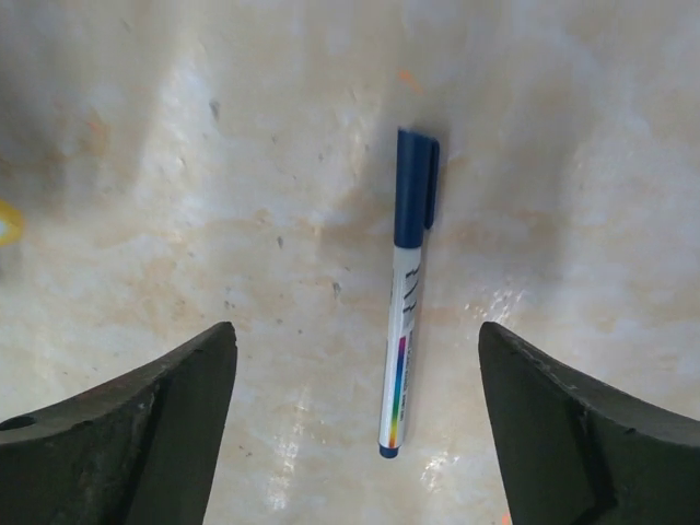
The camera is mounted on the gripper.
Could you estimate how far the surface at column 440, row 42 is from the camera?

The surface at column 440, row 42 has a depth from the camera of 15.5 cm.

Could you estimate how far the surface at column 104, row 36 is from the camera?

The surface at column 104, row 36 has a depth from the camera of 18.4 cm.

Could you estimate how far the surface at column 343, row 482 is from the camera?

The surface at column 343, row 482 has a depth from the camera of 23.4 cm.

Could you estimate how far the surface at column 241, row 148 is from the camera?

The surface at column 241, row 148 has a depth from the camera of 18.6 cm.

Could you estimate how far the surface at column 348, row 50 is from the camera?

The surface at column 348, row 50 has a depth from the camera of 16.3 cm.

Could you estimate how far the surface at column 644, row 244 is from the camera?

The surface at column 644, row 244 has a depth from the camera of 16.0 cm.

